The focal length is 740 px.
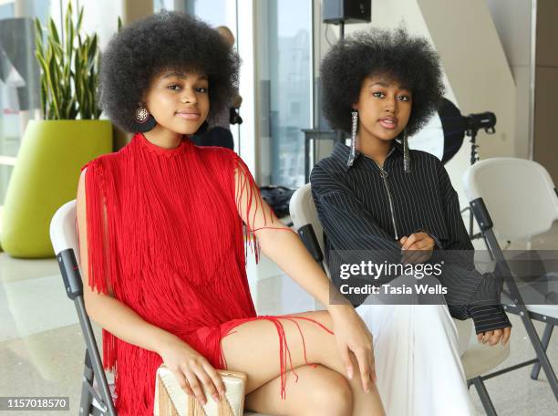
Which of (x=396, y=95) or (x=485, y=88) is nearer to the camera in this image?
(x=396, y=95)

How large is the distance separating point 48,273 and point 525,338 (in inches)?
117

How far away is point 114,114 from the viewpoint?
1.73 meters

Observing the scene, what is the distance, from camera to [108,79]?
171cm

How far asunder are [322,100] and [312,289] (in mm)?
1053

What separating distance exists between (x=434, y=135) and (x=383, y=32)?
104 inches

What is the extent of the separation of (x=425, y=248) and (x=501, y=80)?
5789 mm

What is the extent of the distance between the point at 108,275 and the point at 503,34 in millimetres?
6776

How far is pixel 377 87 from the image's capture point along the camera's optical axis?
7.28ft

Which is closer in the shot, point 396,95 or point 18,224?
point 396,95

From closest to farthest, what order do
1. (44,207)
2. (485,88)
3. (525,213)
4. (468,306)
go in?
(468,306) → (525,213) → (44,207) → (485,88)

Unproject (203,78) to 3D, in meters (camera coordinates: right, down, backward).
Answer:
(-0.17, -0.29, -1.68)

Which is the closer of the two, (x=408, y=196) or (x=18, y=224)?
(x=408, y=196)

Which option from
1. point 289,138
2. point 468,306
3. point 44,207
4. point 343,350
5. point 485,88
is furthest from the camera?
point 289,138

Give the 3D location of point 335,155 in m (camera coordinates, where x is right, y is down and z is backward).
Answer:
(0.17, -0.15, -2.16)

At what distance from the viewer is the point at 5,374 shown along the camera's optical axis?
9.68 feet

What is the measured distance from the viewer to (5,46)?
18.4ft

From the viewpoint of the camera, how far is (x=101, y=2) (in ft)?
17.6

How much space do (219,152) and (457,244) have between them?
779mm

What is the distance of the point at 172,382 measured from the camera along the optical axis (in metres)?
1.32

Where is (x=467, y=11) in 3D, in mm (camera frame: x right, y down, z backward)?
(1753, -1830, -6879)

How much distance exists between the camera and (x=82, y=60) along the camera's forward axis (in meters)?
5.23

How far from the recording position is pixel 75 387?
2.80 metres
